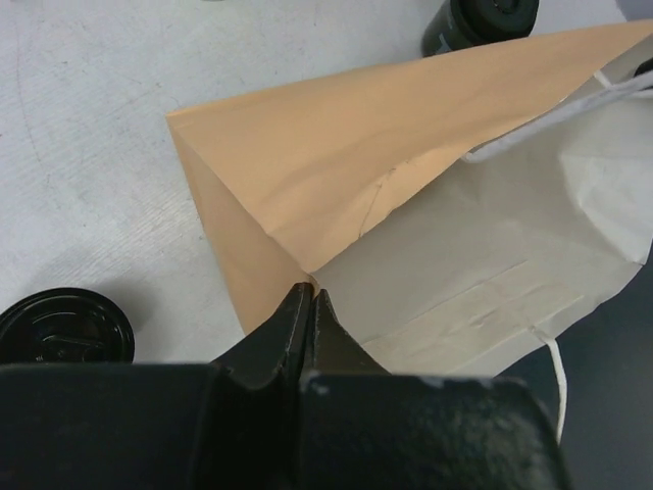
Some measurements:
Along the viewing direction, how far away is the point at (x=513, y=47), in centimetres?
20.4
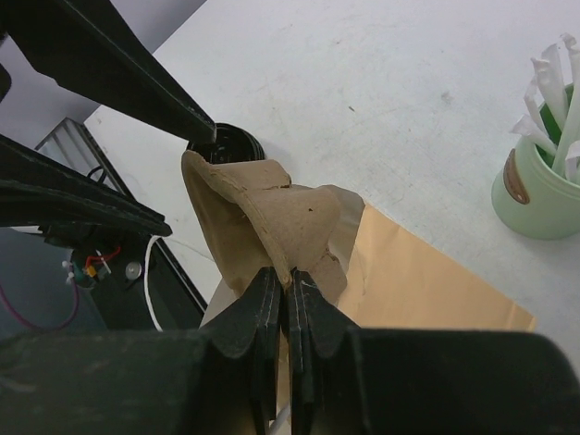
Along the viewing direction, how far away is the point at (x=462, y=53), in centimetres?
50.8
